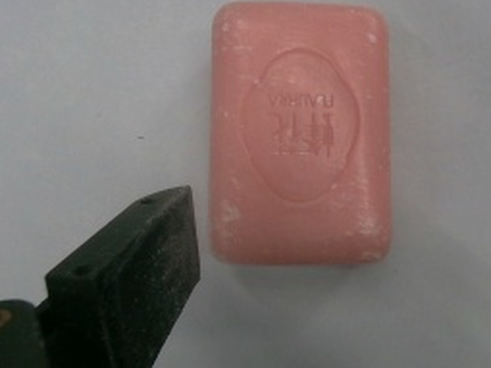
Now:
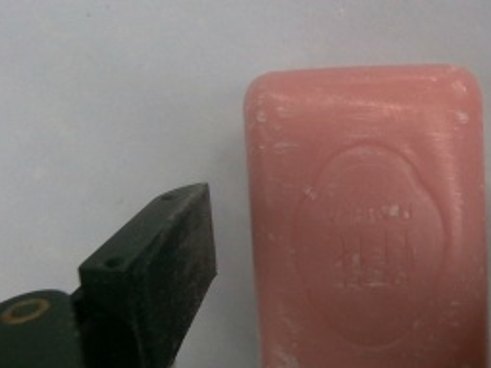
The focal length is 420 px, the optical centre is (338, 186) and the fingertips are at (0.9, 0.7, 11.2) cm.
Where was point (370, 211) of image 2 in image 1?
[302, 98]
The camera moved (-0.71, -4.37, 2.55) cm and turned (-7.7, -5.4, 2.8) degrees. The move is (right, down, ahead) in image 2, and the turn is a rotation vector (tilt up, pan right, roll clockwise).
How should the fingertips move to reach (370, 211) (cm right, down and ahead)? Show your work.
Match in image 1: (302, 98)
Lens distortion: small
With the camera's turn undone = (302, 98) rotated by (7.7, 5.4, -2.8) degrees = (335, 38)
Disparity in y = 38 - 211 = -173 px
Pixels from centre = 38 - 186 = -148 px
Depth = (focal length * move down - pixels from centre * move ahead) / disparity = (420 * (-4.37) - (-148) * 2.55) / (-173) = (-1835.4 - (-377.4)) / (-173) = -1458 / (-173) = 8.4 cm
Right of the camera = (x - centre x) * depth / focal length = (370 - 338) * 8.4 / 420 = 0.6 cm
Down from the camera = (y - centre y) * depth / focal length = (211 - 186) * 8.4 / 420 = 0.5 cm
Offset = (right, down, depth) - fingertips = (0.6, 0.5, 8.4) - (0.9, 0.7, 11.2) = (-0.3, -0.2, -2.8) cm
If I closed now, would that point be between the fingertips? maybe
